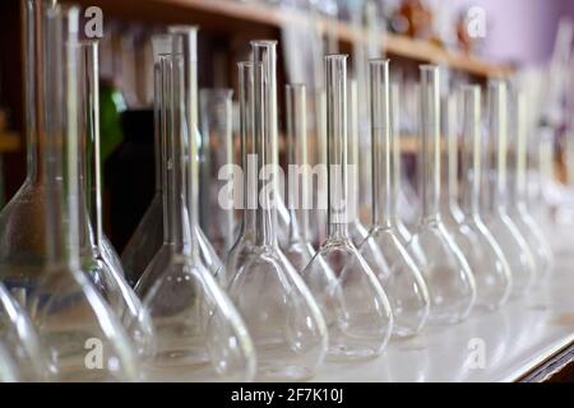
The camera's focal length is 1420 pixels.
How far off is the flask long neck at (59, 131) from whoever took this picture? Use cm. 81.1 cm
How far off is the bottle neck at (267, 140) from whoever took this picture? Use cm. 91.9 cm
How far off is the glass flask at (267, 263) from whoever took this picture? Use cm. 92.2 cm
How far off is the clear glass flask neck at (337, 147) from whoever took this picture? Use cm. 96.4 cm
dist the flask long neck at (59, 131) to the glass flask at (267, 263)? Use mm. 180 mm
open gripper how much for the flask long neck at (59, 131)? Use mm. 19 mm
